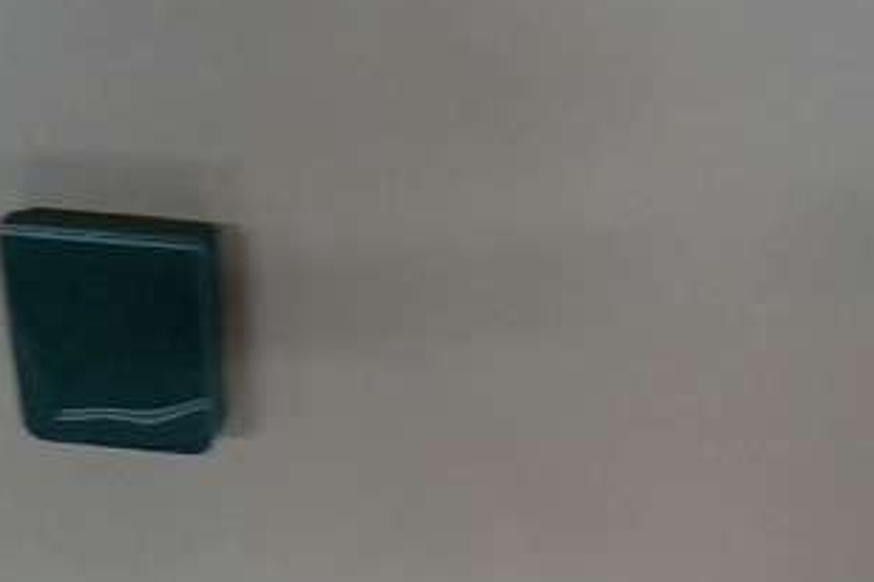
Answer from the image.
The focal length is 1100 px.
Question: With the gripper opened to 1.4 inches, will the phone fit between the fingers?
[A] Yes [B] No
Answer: B

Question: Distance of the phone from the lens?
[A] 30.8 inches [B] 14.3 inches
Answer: B

